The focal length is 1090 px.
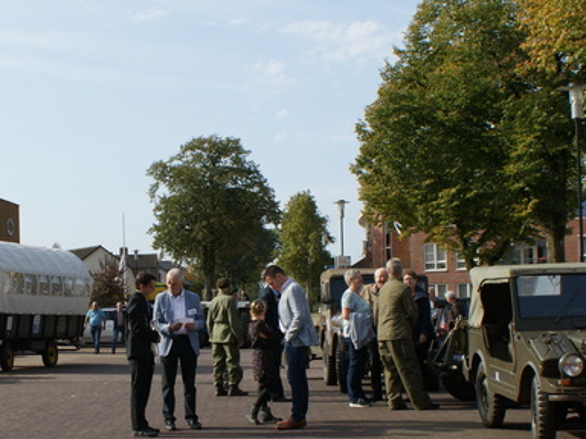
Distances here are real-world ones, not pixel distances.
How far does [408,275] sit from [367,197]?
2771 centimetres

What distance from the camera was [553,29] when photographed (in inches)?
1064

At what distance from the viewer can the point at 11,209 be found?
66.1 meters

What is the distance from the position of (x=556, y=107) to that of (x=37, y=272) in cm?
1990

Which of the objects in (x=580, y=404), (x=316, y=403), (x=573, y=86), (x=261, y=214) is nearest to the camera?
(x=580, y=404)

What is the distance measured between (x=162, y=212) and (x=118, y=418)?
65.2m

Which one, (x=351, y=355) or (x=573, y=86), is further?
(x=573, y=86)

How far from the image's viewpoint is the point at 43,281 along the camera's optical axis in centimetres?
2693

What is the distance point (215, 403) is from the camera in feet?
50.6

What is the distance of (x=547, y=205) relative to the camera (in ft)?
129

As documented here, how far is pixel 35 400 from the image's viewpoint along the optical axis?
16.4m

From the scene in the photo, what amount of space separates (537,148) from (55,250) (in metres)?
17.4

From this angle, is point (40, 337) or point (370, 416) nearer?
point (370, 416)

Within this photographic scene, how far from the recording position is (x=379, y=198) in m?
42.7

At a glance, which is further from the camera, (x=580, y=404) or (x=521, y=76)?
(x=521, y=76)

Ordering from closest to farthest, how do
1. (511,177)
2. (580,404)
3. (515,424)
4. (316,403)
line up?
1. (580,404)
2. (515,424)
3. (316,403)
4. (511,177)

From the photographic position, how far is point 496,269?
11.8 metres

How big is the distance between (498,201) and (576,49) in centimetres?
1238

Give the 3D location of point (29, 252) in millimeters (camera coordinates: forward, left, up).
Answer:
(26993, 6604, -819)

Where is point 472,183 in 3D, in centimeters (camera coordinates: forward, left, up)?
(4025, -652, 129)

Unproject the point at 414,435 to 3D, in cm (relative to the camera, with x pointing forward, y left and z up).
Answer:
(1129, -126, -225)

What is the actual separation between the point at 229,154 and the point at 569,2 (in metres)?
54.1

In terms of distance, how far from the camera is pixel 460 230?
4168 cm
